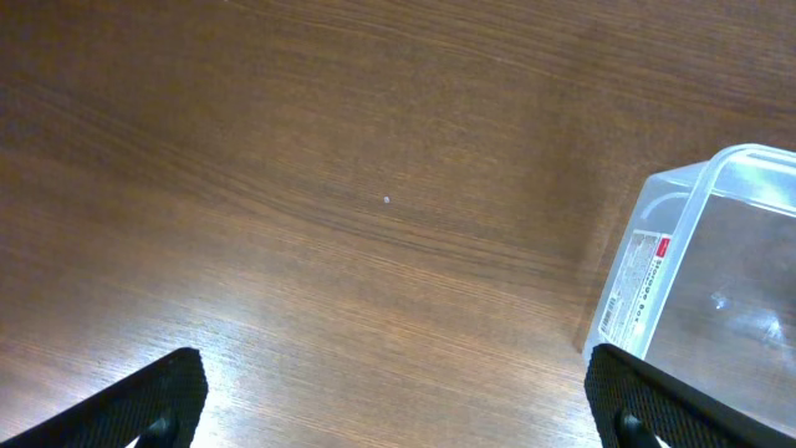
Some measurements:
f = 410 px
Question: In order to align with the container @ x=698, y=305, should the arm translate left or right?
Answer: right

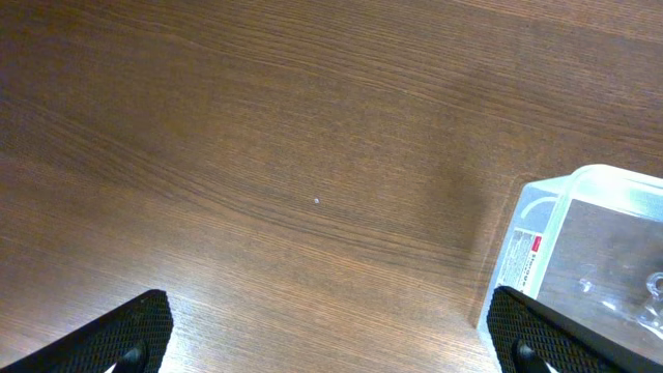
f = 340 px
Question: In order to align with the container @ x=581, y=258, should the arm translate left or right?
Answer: right

